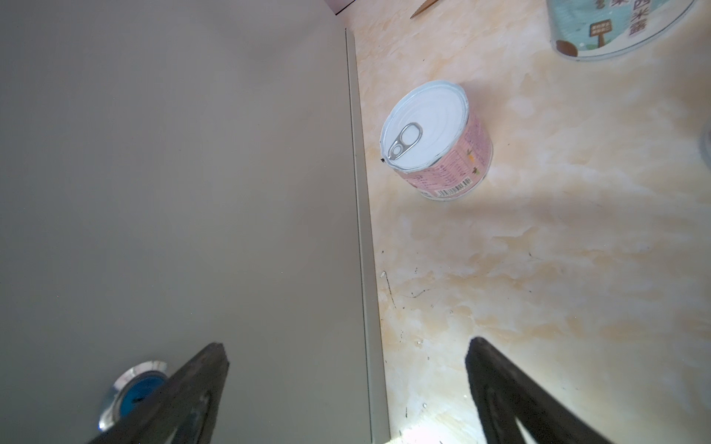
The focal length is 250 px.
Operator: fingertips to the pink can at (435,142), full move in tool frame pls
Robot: 6.9 cm right, 4.7 cm up and 12.3 cm forward
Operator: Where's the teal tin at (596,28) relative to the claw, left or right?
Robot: Right
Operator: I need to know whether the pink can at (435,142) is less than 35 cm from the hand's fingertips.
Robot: Yes
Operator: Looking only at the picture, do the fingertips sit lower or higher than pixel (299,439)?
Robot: Higher
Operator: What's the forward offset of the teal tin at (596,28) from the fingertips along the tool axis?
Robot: About 13.7 cm
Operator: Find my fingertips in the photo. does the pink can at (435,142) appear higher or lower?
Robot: Higher
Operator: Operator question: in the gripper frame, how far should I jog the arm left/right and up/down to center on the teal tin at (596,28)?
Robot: 17.2 cm right and 11.4 cm up
